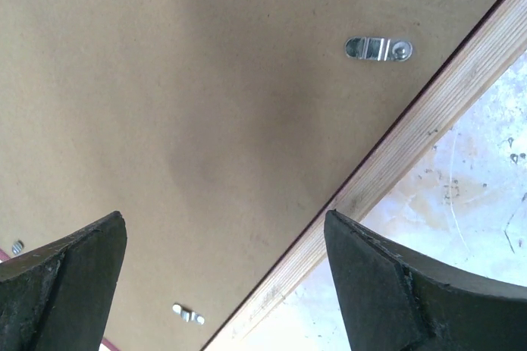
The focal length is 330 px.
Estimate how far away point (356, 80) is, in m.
0.14
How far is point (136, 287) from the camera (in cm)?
24.5
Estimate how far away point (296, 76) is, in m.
0.14
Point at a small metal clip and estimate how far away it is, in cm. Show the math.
Location: (371, 48)
Endpoints: (345, 47), (411, 50)
Apparent size = sqrt((411 - 345)**2 + (50 - 47)**2) = 66 px
Physical size ~ 2.5 cm
Distance from the camera = focal length * physical size / apparent size = 330 * 2.5 / 66 = 12.5 cm
